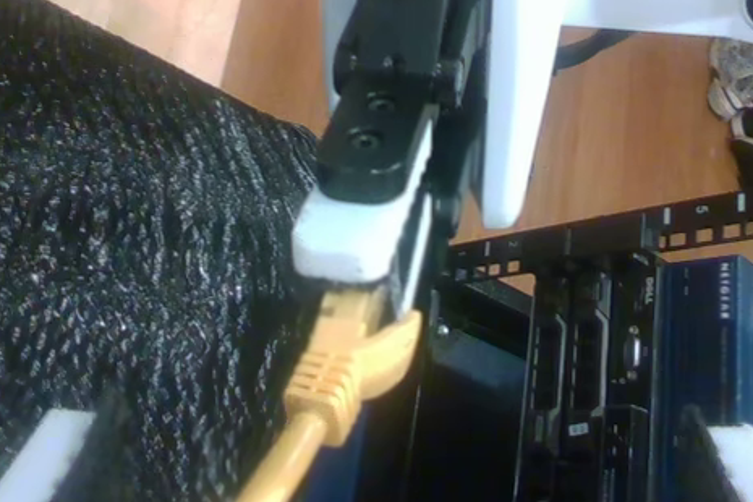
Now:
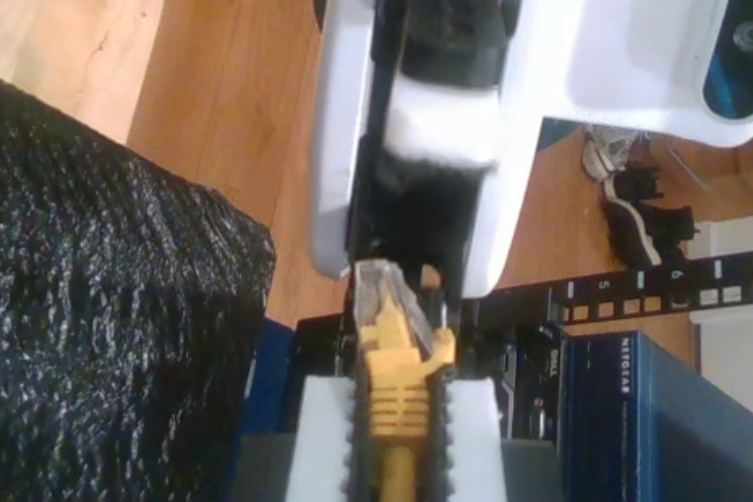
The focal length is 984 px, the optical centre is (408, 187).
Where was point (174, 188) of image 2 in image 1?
[261, 125]
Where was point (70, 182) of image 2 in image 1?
[158, 120]
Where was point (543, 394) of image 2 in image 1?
[638, 322]
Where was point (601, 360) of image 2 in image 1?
[699, 286]
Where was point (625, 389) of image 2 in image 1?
[725, 315]
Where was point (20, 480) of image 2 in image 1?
[120, 405]
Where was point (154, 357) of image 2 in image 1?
[247, 289]
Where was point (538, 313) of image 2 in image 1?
[631, 240]
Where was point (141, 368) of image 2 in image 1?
[235, 299]
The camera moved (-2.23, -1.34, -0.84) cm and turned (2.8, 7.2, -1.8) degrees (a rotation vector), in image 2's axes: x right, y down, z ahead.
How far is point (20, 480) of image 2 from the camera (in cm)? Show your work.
Same point in image 1: (120, 405)
Lens distortion: small
Corrected for the turn = (120, 405) rotated by (-2.8, -7.2, 1.8) degrees = (-33, 456)
Shift in x = -33 - 20 = -53 px
Pixels from centre = -33 - 408 = -441 px
Depth = (focal length · move right - pixels from centre · move ahead) / shift = (984 · (-2.23) - (-441) · (-0.84)) / (-53) = (-2194.32 - 370.44) / (-53) = -2564.76 / (-53) = 48.4 cm
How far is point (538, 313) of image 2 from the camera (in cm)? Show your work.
Same point in image 1: (631, 240)
Lens distortion: small
Corrected for the turn = (631, 240) rotated by (-2.8, -7.2, 1.8) degrees = (502, 292)
Shift in x = 502 - 538 = -36 px
Pixels from centre = 502 - 408 = 94 px
Depth = (focal length · move right - pixels from centre · move ahead) / shift = (984 · (-2.23) - 94 · (-0.84)) / (-36) = (-2194.32 - (-78.96)) / (-36) = -2115.36 / (-36) = 58.8 cm
